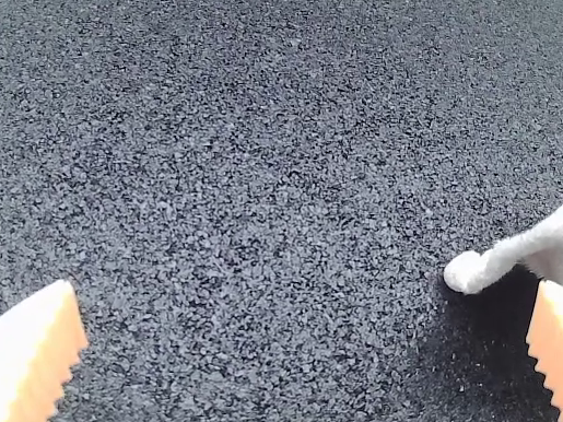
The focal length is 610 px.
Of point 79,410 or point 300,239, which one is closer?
point 79,410

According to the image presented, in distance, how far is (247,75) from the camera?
205 mm

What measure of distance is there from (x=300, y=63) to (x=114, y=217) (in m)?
0.089

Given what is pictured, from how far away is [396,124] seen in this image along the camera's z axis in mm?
205

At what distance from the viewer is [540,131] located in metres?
0.218

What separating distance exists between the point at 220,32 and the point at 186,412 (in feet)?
0.448

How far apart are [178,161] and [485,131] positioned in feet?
0.367

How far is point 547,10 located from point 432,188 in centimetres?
14.7

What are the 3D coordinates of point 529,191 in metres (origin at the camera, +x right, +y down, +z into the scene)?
(0.089, -0.007, 0.201)

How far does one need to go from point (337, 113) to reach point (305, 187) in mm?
33

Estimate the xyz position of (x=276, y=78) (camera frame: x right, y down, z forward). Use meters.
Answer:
(-0.002, -0.046, 0.207)

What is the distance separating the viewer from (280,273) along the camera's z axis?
169 millimetres

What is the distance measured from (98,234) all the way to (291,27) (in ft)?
0.361

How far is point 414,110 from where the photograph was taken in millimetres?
210

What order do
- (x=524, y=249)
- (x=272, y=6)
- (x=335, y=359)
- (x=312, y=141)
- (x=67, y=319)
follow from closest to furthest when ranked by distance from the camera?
(x=67, y=319)
(x=524, y=249)
(x=335, y=359)
(x=312, y=141)
(x=272, y=6)

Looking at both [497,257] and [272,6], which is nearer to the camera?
[497,257]

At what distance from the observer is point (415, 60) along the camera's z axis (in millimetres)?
225

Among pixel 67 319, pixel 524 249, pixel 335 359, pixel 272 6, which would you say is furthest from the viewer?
pixel 272 6

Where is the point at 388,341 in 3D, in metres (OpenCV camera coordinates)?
(0.030, 0.037, 0.164)

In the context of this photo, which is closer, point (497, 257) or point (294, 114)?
point (497, 257)

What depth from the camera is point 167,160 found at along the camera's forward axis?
0.182 metres

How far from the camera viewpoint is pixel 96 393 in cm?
14.3

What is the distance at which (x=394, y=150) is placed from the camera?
0.199 meters
